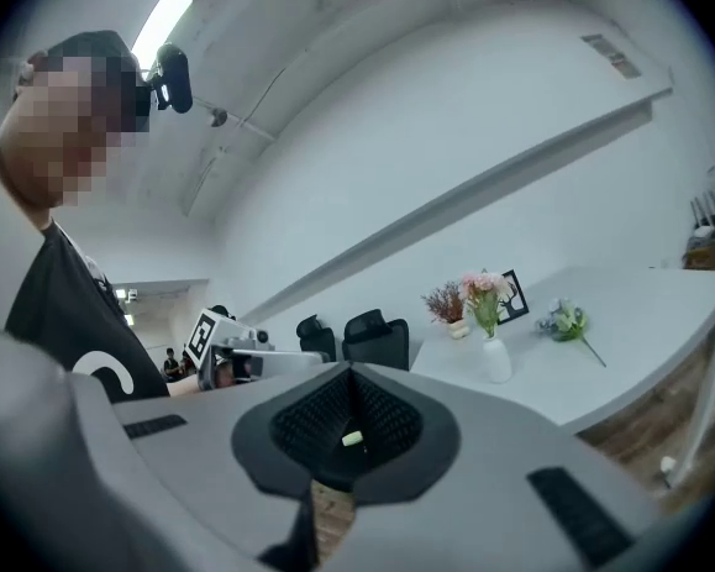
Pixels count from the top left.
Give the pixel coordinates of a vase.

(497, 358)

